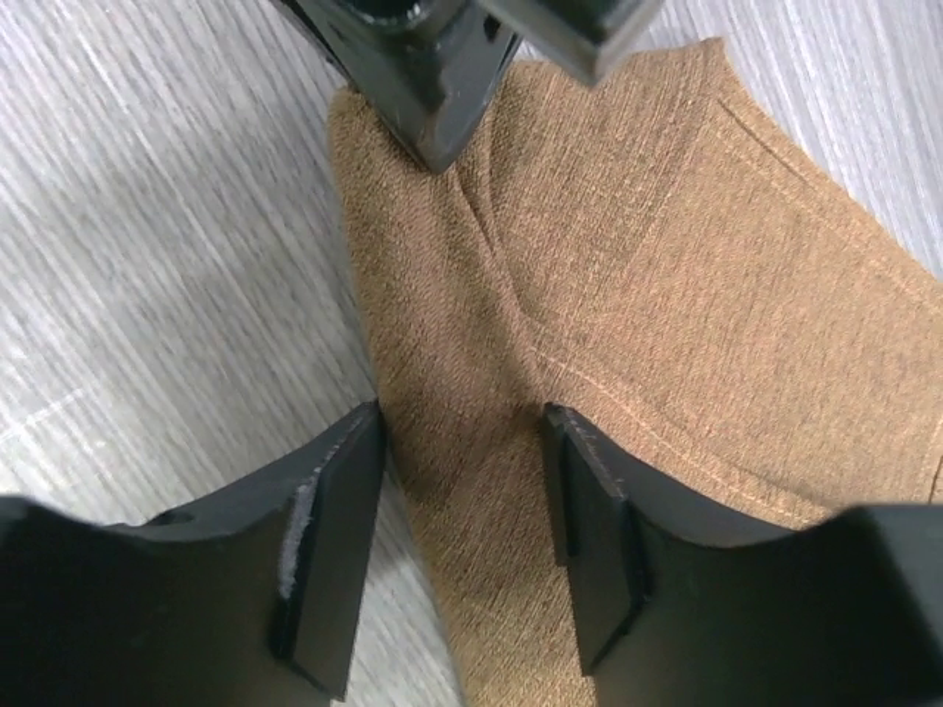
### distance left right from fingers to the cloth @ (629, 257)? Reply in plain English.
Just about 4.8 cm to the right.

### What forward distance along the gripper's pointing direction separates the fingertips from the cloth? Reply in plain English.
Looks like 4.9 cm.

